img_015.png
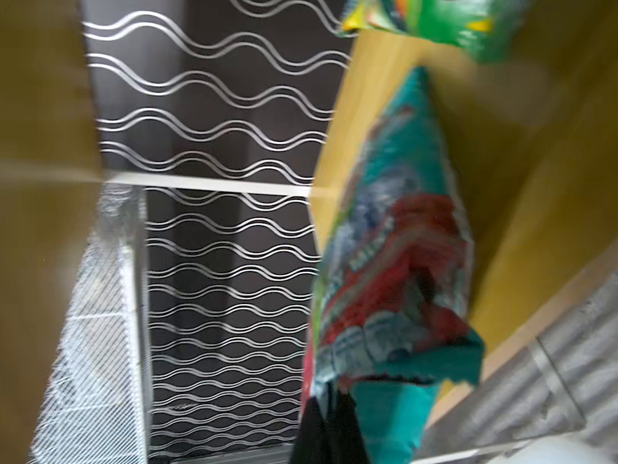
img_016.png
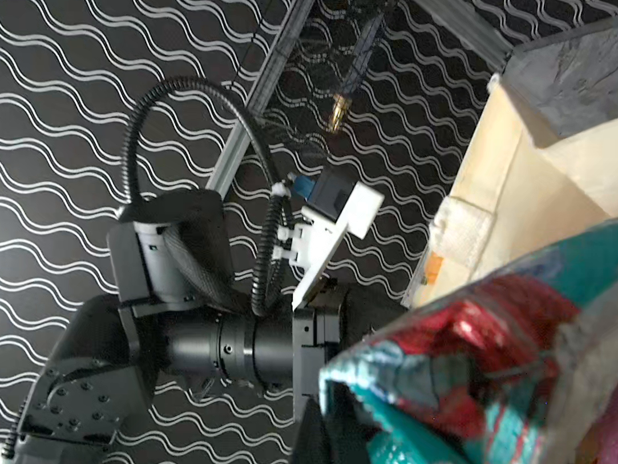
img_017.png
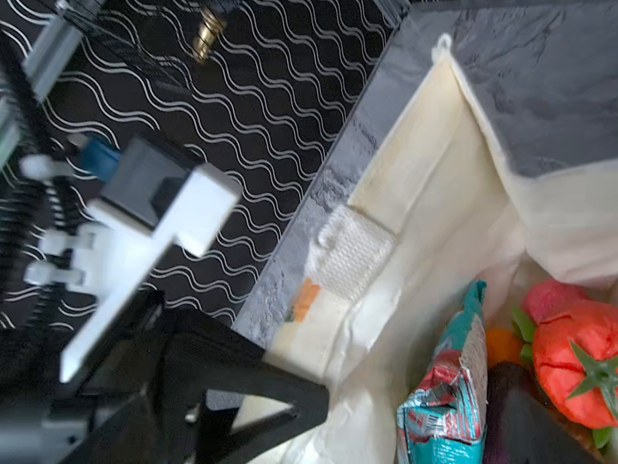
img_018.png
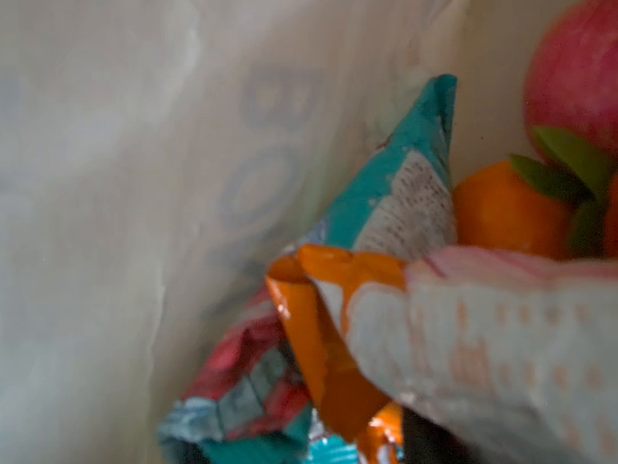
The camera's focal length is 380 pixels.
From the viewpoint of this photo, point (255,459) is 0.07 metres away.
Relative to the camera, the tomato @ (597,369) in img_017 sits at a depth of 0.24 metres.
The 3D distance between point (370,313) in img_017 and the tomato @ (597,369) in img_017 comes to 0.16 metres.
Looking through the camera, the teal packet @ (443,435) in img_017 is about 0.25 metres away.
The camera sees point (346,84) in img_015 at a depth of 0.25 metres.
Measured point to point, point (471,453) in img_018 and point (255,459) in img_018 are 0.04 metres apart.
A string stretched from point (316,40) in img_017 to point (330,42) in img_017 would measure 0.03 metres.
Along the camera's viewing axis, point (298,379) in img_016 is 0.23 metres out.
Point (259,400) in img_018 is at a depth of 0.07 metres.
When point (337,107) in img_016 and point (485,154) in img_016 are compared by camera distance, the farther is point (337,107) in img_016.
